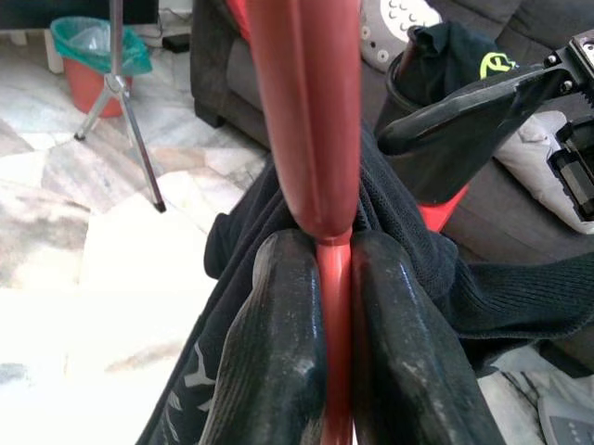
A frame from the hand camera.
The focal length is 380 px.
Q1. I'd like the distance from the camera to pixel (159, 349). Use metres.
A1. About 0.861 metres.

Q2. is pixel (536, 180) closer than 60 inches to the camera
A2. Yep.

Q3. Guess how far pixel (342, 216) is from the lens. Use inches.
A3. About 3.0 inches.

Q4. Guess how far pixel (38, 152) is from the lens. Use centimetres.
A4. About 115.3 centimetres.

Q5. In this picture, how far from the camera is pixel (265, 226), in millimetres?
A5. About 111 millimetres.

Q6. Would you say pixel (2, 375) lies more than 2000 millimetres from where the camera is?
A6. Nope.

